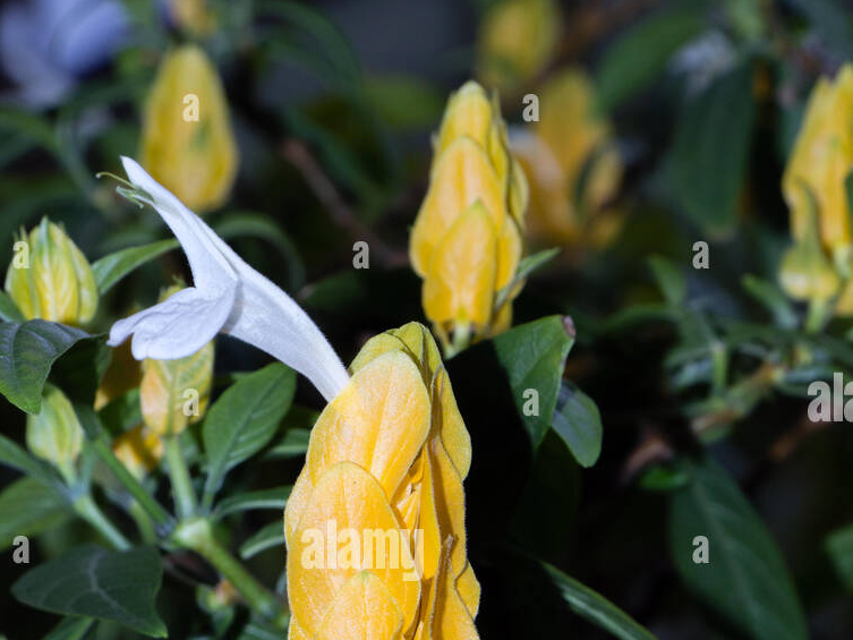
* **the green stem located at 230,568 aperture needed:** 4 millimetres
* **the white flower petal located at 247,293 max extent:** 54 millimetres
* **closer one (the white flower petal located at 247,293, the green stem located at 230,568):** the white flower petal
* **the white flower petal located at 247,293 to the green stem located at 230,568 dist:** 69 millimetres
